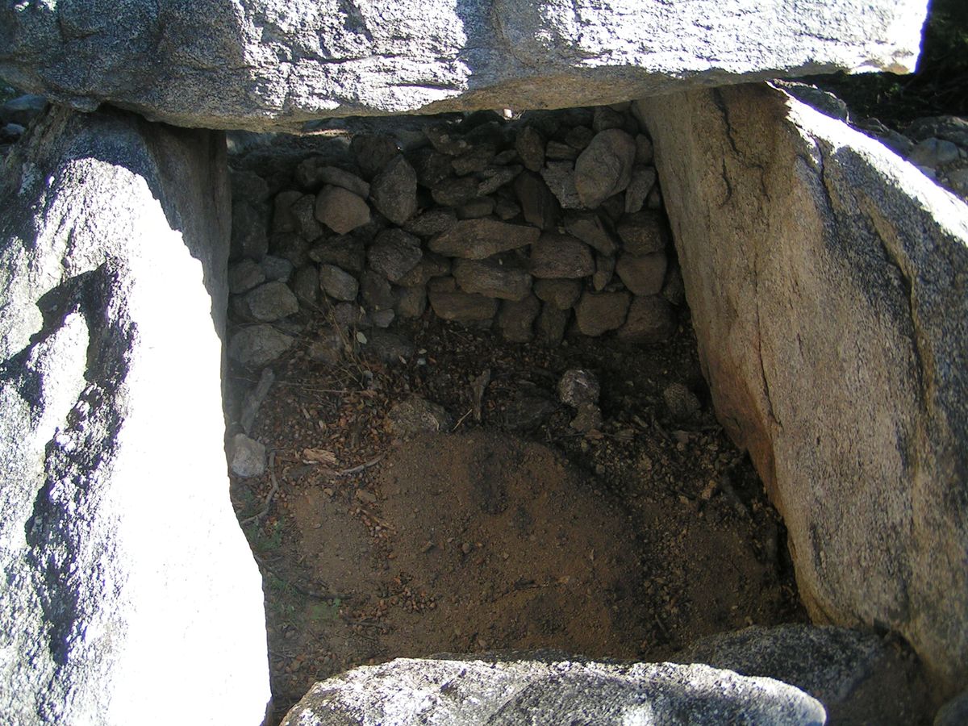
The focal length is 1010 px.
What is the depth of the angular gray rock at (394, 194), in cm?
303.5
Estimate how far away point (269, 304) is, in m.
3.037
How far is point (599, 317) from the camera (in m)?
3.270
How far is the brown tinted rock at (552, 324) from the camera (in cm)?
329.7
